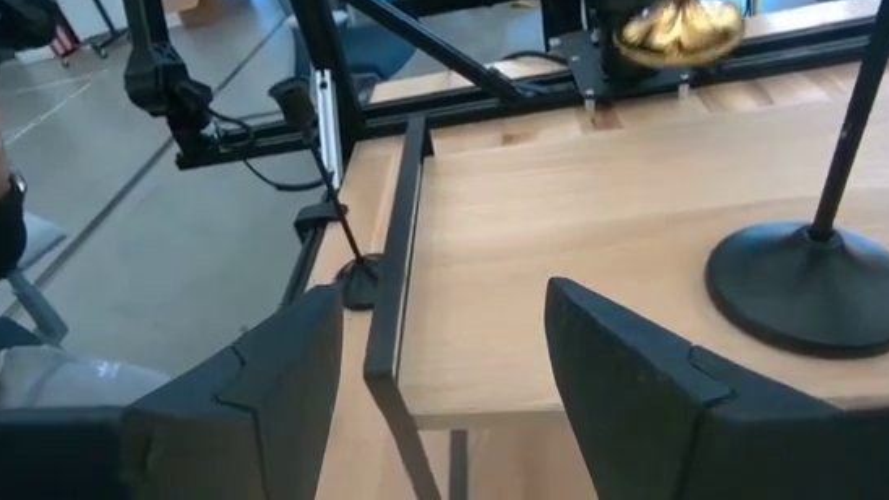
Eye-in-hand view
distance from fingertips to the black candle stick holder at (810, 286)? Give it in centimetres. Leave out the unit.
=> 16.7
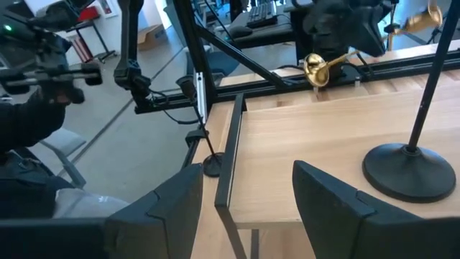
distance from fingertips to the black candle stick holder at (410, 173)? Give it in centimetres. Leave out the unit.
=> 17.3
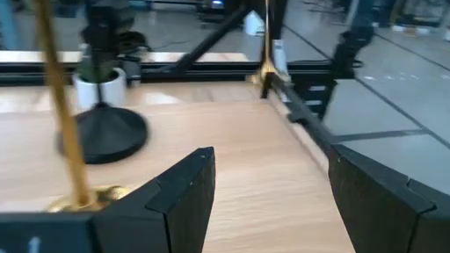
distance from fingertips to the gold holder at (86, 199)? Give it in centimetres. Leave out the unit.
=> 12.0
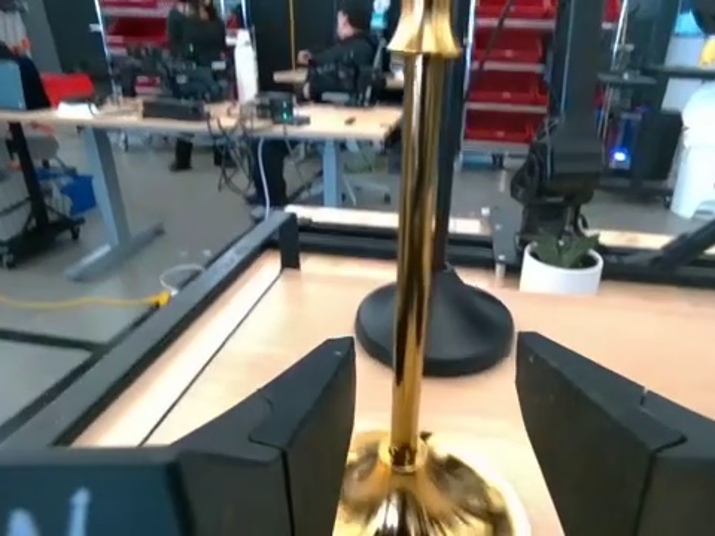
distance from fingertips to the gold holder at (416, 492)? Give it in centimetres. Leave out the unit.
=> 3.4
